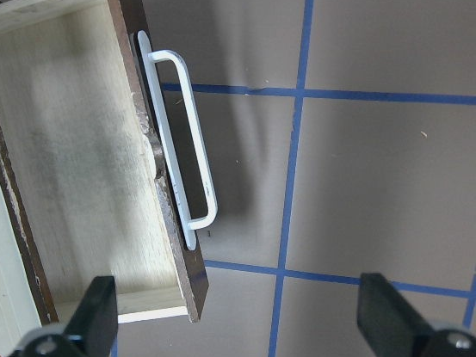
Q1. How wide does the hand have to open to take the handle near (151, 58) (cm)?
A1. That'd be about 3.6 cm.

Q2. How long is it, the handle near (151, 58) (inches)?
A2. 6.4 in.

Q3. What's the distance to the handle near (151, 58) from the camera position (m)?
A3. Estimated at 0.354 m.

